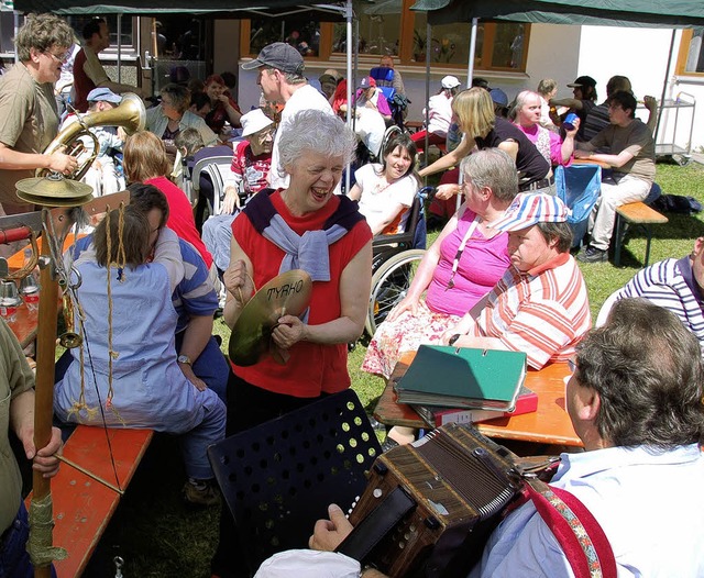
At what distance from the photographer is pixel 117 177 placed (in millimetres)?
5691

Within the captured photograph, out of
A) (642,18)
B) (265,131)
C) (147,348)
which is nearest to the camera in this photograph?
(147,348)

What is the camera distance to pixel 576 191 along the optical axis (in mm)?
6793

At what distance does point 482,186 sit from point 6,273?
2.51 m

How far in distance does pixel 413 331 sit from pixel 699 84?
9.74 meters

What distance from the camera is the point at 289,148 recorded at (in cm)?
246

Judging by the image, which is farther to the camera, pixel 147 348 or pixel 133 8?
pixel 133 8

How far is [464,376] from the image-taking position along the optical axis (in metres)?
2.52

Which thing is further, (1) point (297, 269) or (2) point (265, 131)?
(2) point (265, 131)

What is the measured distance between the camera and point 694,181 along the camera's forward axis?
9.50 metres

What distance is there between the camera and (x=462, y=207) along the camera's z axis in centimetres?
384

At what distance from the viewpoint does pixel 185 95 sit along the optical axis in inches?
267

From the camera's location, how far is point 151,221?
9.86 feet

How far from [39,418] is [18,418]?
39 centimetres

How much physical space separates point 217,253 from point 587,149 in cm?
434

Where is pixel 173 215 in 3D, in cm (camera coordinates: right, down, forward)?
(-97, -40, 401)

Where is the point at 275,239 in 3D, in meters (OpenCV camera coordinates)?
(-0.26, -0.17, 2.47)

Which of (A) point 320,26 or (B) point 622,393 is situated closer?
(B) point 622,393

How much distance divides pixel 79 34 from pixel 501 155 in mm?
6288

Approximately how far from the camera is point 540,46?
1196cm

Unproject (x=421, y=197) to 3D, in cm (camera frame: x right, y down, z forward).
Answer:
(46, -61, 489)

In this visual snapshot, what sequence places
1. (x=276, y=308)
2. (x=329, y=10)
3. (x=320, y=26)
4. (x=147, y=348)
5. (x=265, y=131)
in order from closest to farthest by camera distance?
(x=276, y=308), (x=147, y=348), (x=265, y=131), (x=329, y=10), (x=320, y=26)

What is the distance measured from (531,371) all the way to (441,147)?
7.27m
